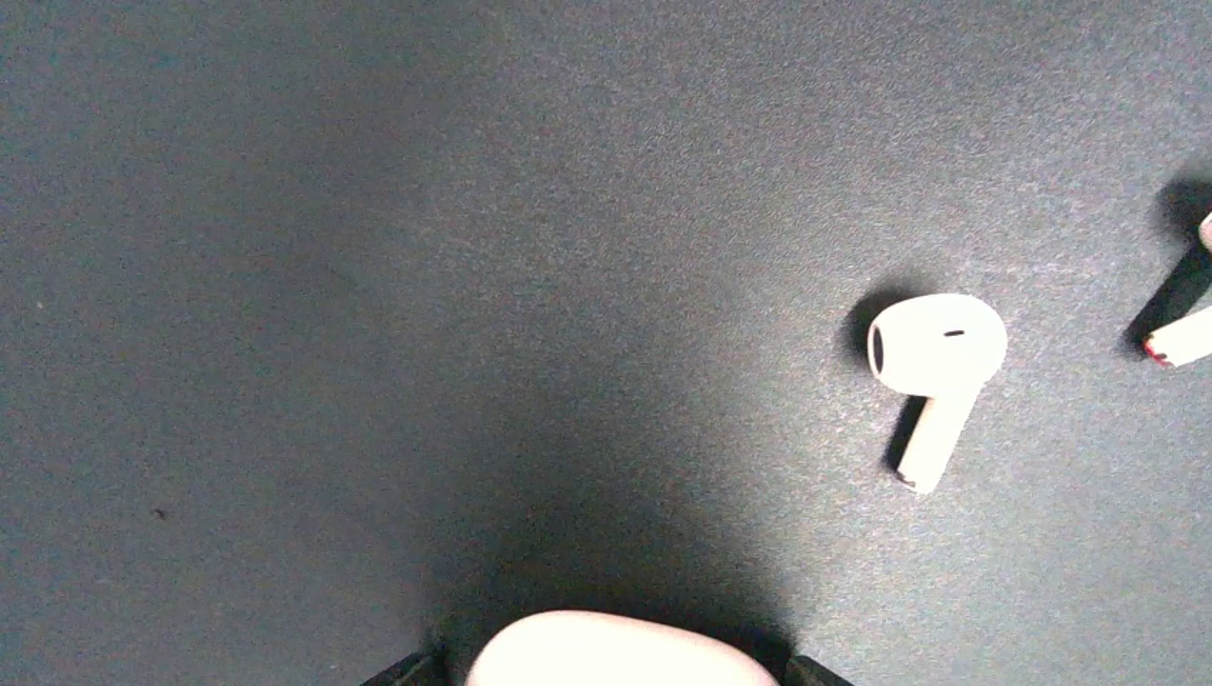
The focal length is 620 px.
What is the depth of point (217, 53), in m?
0.090
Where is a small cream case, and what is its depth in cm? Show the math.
Location: (615, 650)
Endpoints: (483, 648), (735, 648)
Size in the image = 735 - 483 = 252 px
Real size ≈ 3.9 cm
Distance from the camera = focal length * real size / size in the image = 620 * 3.9 / 252 = 9.6 cm
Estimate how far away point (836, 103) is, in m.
0.092
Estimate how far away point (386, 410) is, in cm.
10.0
